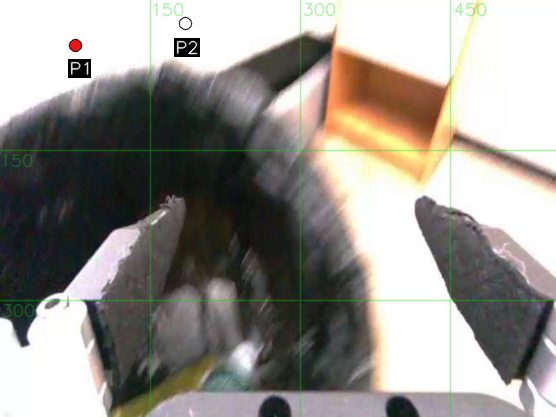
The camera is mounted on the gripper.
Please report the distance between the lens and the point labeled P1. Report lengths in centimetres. 45.8 centimetres.
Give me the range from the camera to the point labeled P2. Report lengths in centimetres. 58.9 centimetres.
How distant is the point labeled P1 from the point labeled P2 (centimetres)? 21.0 centimetres.
